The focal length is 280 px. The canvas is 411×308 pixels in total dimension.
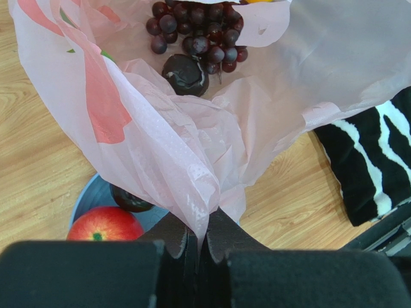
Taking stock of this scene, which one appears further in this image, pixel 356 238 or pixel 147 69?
pixel 356 238

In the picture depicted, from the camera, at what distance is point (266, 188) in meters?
0.40

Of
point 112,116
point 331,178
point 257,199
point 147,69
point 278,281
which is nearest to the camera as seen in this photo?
point 278,281

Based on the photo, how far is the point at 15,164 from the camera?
0.31 m

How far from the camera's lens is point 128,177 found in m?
0.12

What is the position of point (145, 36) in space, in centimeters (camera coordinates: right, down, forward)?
(-7.5, -14.6, 34.4)

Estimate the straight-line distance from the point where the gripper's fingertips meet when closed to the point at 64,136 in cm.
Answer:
24.6

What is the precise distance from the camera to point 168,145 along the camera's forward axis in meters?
0.11

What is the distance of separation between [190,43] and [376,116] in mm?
291

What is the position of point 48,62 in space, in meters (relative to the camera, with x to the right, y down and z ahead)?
(-0.071, -0.042, 0.124)

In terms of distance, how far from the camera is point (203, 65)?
0.34m

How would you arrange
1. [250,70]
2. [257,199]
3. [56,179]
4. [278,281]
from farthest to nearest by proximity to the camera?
[257,199], [250,70], [56,179], [278,281]

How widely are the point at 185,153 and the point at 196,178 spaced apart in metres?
0.01

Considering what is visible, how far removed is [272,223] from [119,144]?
0.32 m

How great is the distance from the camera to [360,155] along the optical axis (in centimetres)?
40.3

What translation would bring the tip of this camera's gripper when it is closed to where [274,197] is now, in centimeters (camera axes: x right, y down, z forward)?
(10.2, 4.2, 24.9)

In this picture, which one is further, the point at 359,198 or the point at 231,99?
the point at 359,198

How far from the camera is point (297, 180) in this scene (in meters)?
0.41

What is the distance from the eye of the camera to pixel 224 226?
0.09 meters

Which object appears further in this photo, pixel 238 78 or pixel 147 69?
pixel 238 78

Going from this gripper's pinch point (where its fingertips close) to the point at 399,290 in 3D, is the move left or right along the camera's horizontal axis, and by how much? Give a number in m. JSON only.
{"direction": "right", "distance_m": 0.026}

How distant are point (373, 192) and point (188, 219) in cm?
39.3

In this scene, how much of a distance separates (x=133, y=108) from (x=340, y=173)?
1.257 feet

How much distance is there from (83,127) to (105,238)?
0.17m

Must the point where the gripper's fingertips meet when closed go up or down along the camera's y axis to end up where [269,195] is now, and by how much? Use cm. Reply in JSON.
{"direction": "down", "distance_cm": 3.9}

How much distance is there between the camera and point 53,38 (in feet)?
0.41

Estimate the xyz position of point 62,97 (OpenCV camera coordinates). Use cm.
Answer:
(-6.5, -2.6, 12.4)
